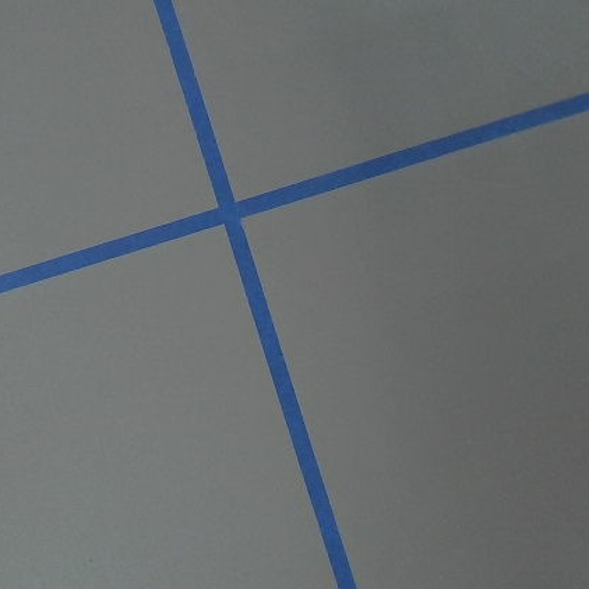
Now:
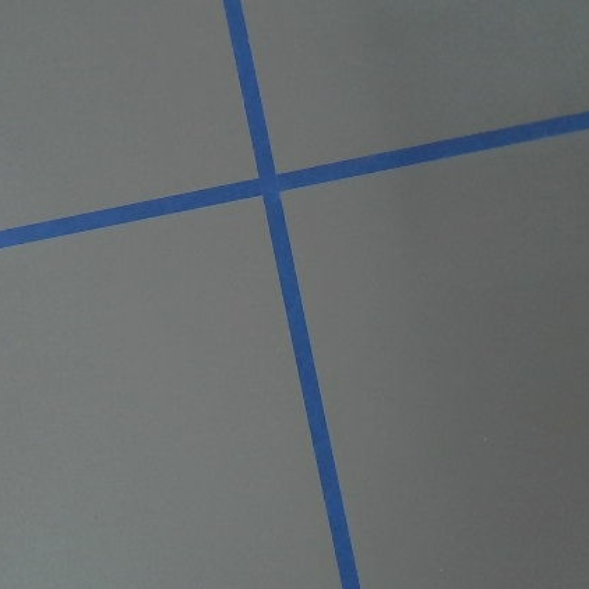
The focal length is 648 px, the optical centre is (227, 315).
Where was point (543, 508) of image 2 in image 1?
[532, 504]
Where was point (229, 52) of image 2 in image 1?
[177, 87]
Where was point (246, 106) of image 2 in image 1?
[199, 139]
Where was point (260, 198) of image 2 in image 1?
[222, 227]
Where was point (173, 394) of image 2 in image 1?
[157, 428]
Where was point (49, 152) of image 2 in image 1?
[10, 203]
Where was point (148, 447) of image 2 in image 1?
[137, 483]
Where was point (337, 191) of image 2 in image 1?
[296, 213]
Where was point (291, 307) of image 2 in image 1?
[263, 331]
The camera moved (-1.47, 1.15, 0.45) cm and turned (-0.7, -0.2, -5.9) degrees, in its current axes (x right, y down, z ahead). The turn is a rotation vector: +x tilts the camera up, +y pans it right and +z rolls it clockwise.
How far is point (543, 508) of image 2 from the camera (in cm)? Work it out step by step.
In image 1: (532, 504)
Lens distortion: small
With the camera's turn undone = (532, 504) rotated by (0.7, 0.2, 5.9) degrees = (513, 526)
Shift in x = 513 - 543 = -30 px
Pixels from centre = 513 - 227 = 286 px
Depth = (focal length * move right - pixels from centre * move ahead) / shift = (648 * (-1.47) - 286 * 0.45) / (-30) = (-952.56 - 128.7) / (-30) = -1081.26 / (-30) = 36.0 cm
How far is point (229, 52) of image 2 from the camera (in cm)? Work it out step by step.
In image 1: (177, 87)
Lens distortion: small
With the camera's turn undone = (177, 87) rotated by (0.7, 0.2, 5.9) degrees = (203, 74)
Shift in x = 203 - 229 = -26 px
Pixels from centre = 203 - 227 = -24 px
Depth = (focal length * move right - pixels from centre * move ahead) / shift = (648 * (-1.47) - (-24) * 0.45) / (-26) = (-952.56 - (-10.8)) / (-26) = -941.76 / (-26) = 36.2 cm
